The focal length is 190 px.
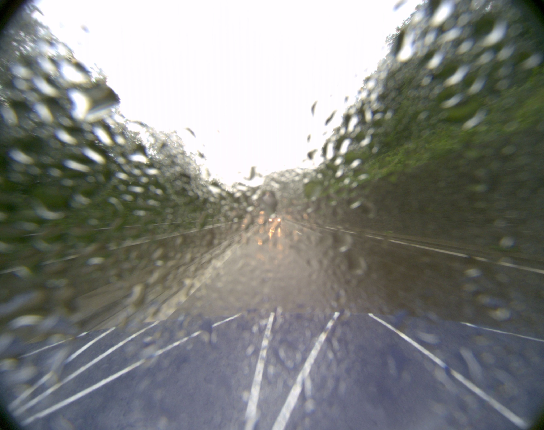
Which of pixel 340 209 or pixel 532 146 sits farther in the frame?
pixel 340 209

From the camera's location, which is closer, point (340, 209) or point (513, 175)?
point (513, 175)

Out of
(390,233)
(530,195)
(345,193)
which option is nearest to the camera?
(530,195)

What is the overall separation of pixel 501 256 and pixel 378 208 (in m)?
9.07

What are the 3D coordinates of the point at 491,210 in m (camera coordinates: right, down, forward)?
(8.11, -0.25, 7.09)

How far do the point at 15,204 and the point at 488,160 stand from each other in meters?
18.7

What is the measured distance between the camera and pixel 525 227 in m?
5.99

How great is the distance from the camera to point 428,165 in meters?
11.2

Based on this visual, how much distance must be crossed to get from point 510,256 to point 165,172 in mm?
35381

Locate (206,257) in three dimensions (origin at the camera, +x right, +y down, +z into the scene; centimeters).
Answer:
(-255, 155, 733)

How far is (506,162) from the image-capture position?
7152 mm

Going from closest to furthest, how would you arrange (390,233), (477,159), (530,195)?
(530,195) < (477,159) < (390,233)

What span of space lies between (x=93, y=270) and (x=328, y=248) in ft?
26.2

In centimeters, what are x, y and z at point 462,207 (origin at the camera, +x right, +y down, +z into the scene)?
(822, -41, 828)

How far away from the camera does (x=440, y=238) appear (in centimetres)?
883

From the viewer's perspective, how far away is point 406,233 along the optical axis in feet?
36.1

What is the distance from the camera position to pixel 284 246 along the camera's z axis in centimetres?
953

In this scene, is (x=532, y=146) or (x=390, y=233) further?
(x=390, y=233)

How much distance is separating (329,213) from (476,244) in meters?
20.1

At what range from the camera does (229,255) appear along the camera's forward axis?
25.6ft

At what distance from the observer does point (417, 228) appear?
1034 centimetres

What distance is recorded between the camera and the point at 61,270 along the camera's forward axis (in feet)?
9.96

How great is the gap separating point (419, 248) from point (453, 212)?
2.24m
